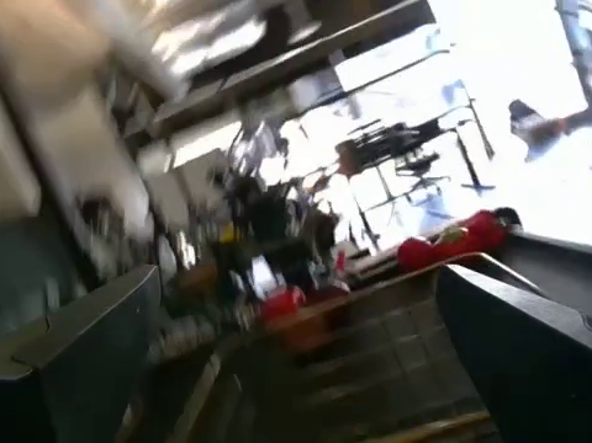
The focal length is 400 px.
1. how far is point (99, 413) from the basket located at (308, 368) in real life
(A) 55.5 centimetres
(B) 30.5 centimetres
(A)
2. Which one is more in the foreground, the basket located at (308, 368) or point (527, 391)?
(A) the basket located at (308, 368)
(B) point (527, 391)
(B)
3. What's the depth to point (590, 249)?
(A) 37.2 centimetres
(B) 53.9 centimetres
(B)
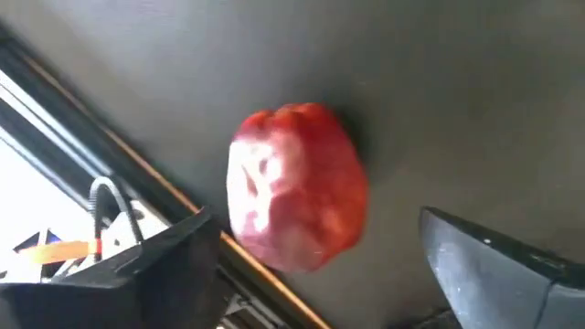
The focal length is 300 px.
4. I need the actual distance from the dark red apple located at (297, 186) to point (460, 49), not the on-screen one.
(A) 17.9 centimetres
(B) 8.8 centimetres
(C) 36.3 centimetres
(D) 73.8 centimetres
(B)
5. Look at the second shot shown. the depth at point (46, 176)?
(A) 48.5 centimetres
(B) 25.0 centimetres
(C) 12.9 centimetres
(B)
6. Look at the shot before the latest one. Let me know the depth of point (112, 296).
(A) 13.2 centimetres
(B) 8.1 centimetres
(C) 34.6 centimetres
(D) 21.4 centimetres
(B)
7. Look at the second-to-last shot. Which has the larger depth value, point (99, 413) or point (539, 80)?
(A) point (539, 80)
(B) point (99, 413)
(A)
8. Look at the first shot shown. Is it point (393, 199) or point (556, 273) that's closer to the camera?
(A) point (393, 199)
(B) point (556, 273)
(B)
